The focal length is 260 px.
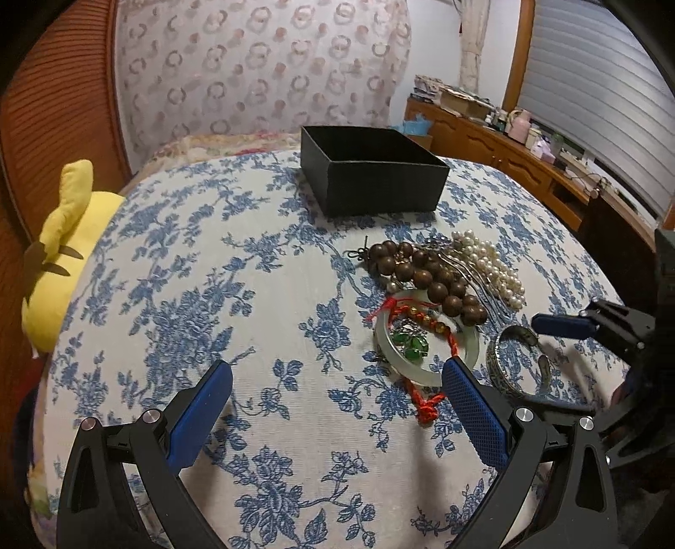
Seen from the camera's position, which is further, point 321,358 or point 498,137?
point 498,137

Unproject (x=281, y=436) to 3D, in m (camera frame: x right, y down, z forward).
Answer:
(-0.028, 0.075, 0.113)

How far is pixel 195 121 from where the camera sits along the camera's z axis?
4.869 feet

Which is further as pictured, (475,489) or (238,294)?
(238,294)

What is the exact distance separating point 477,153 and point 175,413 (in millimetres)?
1835

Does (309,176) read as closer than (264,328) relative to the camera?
No

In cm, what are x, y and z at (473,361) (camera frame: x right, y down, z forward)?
(8.8, 4.8, 14.7)

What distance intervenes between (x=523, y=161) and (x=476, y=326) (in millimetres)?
1472

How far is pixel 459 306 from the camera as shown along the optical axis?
0.152 metres

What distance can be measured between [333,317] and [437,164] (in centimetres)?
19.9

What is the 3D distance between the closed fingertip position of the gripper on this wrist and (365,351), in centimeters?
2.7

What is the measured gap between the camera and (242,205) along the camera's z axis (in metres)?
0.240

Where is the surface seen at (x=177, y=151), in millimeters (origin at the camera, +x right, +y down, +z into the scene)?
(-770, -653, 950)

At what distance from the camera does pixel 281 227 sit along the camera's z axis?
220mm

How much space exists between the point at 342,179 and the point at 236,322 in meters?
0.140

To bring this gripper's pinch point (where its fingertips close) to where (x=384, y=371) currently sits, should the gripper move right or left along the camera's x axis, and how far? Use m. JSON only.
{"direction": "right", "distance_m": 0.028}

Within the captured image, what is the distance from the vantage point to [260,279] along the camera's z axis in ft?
0.588

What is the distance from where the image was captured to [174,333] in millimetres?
142

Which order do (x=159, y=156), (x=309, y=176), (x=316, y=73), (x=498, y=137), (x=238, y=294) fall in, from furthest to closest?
(x=316, y=73) → (x=498, y=137) → (x=159, y=156) → (x=309, y=176) → (x=238, y=294)

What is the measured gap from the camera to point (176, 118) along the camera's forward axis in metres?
1.399

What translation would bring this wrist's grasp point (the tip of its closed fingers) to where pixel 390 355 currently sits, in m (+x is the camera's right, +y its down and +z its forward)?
(0.030, 0.003, 0.010)

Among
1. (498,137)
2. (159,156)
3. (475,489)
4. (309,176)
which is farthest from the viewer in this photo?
(498,137)

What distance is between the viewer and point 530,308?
0.612 feet

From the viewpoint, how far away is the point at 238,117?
1.599 meters

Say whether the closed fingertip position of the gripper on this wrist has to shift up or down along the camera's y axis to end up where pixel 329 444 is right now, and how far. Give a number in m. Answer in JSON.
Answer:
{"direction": "down", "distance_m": 0.044}

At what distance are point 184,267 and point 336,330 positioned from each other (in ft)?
0.424

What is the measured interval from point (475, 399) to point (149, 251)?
25.5 centimetres
